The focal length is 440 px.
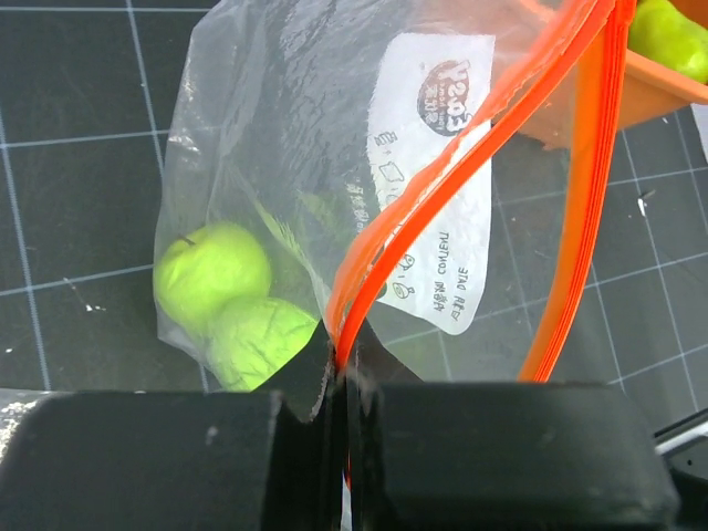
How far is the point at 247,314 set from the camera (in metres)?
0.201

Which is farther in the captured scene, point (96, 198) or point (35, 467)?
point (96, 198)

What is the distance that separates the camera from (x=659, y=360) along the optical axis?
50.2cm

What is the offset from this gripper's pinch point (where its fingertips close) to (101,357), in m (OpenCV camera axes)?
(-0.186, 0.049, 0.171)

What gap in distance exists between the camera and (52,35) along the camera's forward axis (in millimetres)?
337

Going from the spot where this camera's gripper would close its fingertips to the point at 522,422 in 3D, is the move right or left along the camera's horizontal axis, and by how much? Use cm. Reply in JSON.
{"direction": "right", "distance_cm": 1.6}

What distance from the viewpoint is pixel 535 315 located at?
0.452 metres

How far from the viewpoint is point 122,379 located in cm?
32.3

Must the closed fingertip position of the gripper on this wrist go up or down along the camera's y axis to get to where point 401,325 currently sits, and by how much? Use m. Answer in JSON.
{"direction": "down", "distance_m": 0.035}

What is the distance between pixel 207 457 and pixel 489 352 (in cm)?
42.8

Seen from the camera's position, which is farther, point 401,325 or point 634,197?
point 634,197

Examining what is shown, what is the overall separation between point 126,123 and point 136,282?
12.9cm

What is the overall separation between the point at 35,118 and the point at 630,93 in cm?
45.8

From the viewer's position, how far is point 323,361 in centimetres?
10.2

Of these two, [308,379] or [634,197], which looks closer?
[308,379]

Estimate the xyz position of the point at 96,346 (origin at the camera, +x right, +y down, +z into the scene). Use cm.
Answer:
(-19.2, 5.9, 32.0)

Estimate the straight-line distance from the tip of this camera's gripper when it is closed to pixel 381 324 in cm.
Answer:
25.0

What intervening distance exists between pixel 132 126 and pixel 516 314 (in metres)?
0.393

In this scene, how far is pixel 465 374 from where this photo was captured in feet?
1.365

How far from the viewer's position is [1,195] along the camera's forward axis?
1.026ft

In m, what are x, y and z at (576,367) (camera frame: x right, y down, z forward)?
(0.237, 0.107, 0.461)

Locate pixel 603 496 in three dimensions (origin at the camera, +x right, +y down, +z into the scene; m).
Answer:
(0.017, 0.016, 0.029)

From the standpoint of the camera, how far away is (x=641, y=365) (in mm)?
491

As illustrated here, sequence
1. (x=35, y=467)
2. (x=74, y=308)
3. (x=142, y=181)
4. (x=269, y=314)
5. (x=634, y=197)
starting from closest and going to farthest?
(x=35, y=467) → (x=269, y=314) → (x=74, y=308) → (x=142, y=181) → (x=634, y=197)

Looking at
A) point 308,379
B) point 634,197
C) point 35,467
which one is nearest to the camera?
point 35,467

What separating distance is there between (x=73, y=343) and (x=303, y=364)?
0.292 m

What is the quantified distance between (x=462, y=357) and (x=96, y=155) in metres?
0.362
